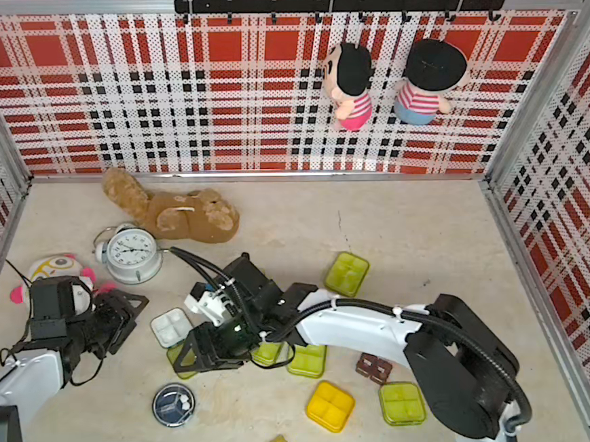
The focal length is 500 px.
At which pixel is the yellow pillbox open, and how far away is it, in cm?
(330, 407), 86.5 cm
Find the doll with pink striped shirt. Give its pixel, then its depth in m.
(347, 67), 0.970 m
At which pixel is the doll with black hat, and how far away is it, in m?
(433, 66), 0.945 m
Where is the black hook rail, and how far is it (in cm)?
(317, 5), 89.6 cm
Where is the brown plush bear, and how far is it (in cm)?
(193, 215), 104.4 cm
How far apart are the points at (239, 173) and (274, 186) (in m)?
0.11
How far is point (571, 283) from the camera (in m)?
1.00
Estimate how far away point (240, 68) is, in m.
1.05
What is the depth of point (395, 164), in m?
1.27
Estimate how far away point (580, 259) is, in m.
0.97
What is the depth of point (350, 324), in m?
0.59
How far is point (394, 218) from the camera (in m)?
1.16
